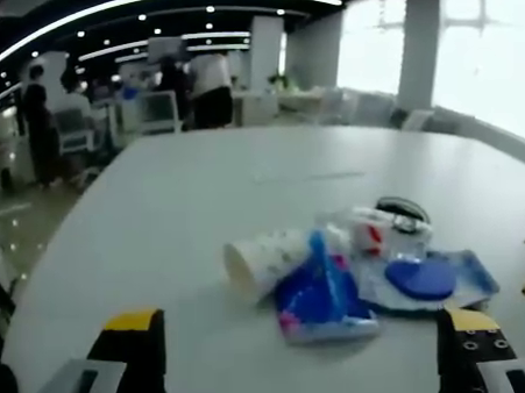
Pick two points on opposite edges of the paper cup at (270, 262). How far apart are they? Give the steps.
True size ≈ 5.3 cm
Edge pixels: (262, 235), (276, 283)
Size in the image = √((276 − 262)² + (283 − 235)²) = 50 px
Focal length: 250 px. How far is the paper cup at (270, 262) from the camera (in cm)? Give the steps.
Distance = focal length × true size ÷ size in the image = 250 × 5.3 ÷ 50 = 26.5 cm
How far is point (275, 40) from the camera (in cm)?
465.8
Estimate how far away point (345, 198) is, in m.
0.50
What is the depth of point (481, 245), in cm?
37.2
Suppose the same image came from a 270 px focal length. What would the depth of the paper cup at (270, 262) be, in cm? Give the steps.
Distance = focal length × true size ÷ size in the image = 270 × 5.3 ÷ 50 = 28.6 cm
